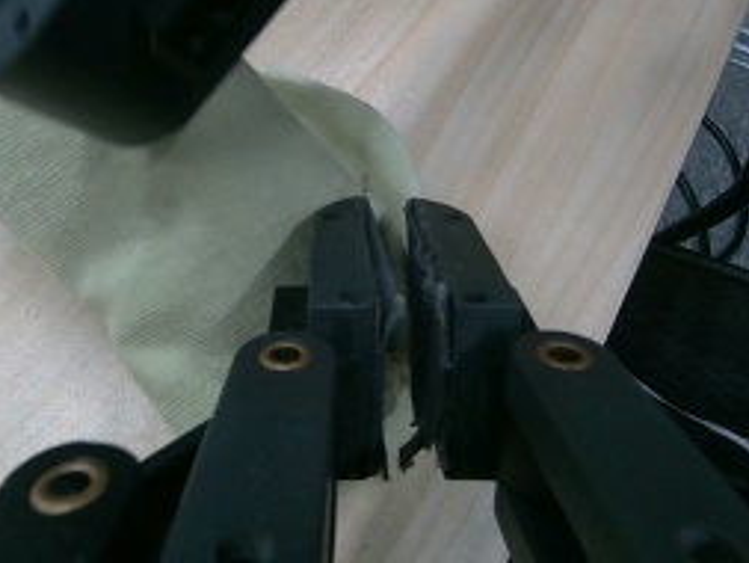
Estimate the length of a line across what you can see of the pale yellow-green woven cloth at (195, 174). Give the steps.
Actual size ≈ 5.2 cm
Opposite edges: (68, 281), (306, 81)
Size in the image = √((306 - 68)² + (281 - 81)²) = 311 px
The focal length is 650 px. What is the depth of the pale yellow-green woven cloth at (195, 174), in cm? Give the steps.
Depth = focal length · actual size / size in the image = 650 · 5.2 / 311 = 10.9 cm
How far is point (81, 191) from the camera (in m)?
0.101
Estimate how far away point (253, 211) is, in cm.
10.2
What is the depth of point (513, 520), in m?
0.069
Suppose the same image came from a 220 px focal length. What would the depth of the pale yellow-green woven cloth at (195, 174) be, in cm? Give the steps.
Depth = focal length · actual size / size in the image = 220 · 5.2 / 311 = 3.7 cm
